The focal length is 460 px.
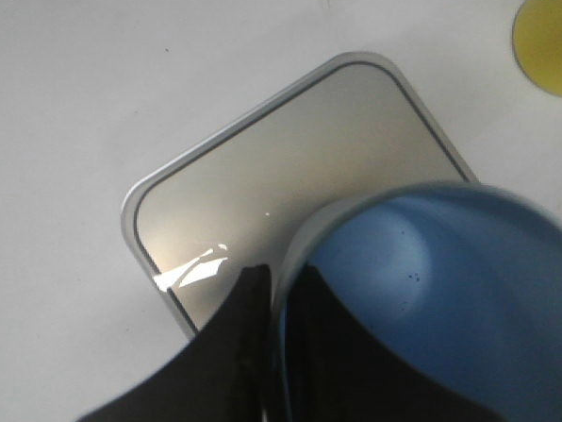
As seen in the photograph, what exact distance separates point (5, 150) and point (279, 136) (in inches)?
5.15

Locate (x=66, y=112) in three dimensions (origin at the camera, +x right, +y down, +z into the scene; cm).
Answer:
(-10.1, -4.6, 21.9)

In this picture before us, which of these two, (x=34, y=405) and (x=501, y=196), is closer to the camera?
(x=501, y=196)

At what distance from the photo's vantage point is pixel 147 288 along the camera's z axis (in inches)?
8.59

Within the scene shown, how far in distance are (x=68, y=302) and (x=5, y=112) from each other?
9.3 cm

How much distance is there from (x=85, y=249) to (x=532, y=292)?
0.598 ft

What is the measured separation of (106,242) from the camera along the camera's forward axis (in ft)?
0.714

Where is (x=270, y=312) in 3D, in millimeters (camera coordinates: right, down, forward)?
(-2, 20, 94)

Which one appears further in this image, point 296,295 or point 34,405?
point 34,405

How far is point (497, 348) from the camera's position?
146 mm

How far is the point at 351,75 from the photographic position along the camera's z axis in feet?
0.638

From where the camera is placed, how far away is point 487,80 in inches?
9.18

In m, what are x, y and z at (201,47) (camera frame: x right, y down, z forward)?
(-0.039, -0.079, 0.224)

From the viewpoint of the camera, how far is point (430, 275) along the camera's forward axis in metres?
0.171

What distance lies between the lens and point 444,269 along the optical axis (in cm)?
16.7

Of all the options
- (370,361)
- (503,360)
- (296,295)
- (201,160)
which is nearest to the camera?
(370,361)

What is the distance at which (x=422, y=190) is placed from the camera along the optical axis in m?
0.166

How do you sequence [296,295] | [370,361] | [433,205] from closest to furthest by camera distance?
[370,361] < [296,295] < [433,205]

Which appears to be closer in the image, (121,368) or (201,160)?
(201,160)

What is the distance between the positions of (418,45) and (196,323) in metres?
0.169

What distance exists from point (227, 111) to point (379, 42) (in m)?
0.083

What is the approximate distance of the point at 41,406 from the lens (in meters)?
0.213
